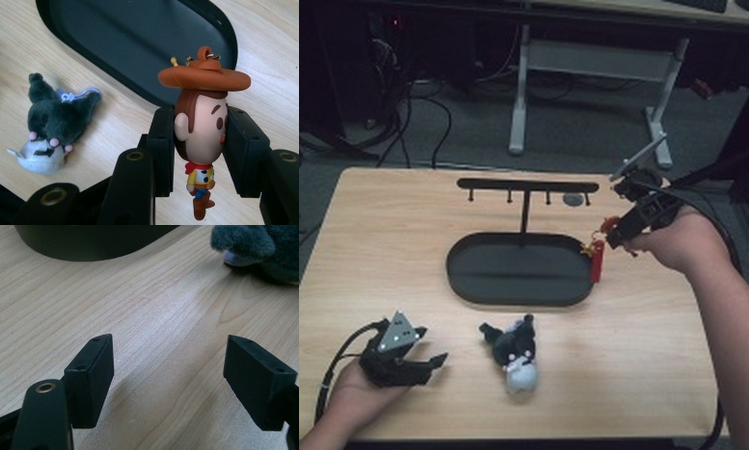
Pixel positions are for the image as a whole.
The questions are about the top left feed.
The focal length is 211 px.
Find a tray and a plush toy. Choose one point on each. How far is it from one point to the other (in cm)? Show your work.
Tray: at (137, 43), depth ≈ 30.2 cm
Plush toy: at (55, 126), depth ≈ 26.2 cm
Gap in the image plane ≈ 15.1 cm
Depth gap = 30.2 - 26.2 = 4.0 cm
Total distance = √(gap in the image plane² + depth gap²) = √(15.1² + 4.0²) = 15.6 cm
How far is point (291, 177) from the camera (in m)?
0.06
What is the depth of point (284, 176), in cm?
6.3
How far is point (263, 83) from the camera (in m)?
0.30
